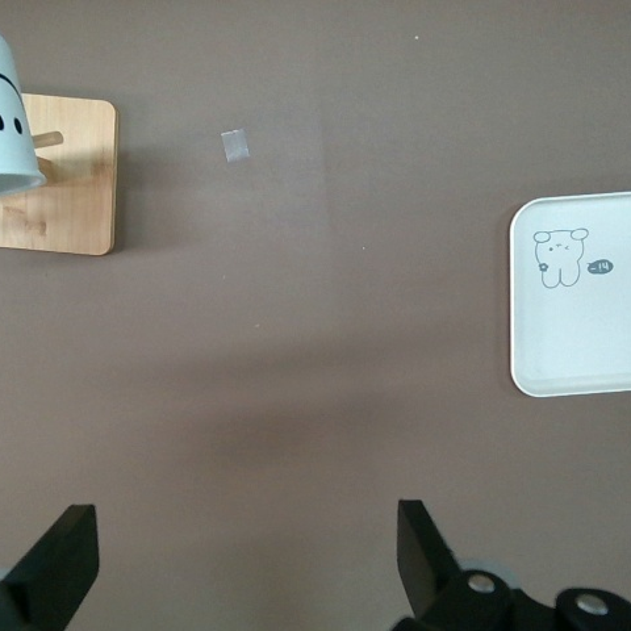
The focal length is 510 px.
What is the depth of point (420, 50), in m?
0.521
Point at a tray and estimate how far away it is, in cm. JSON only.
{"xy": [604, 266], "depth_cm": 55.3}
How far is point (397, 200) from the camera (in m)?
0.544
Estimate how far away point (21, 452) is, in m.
0.588
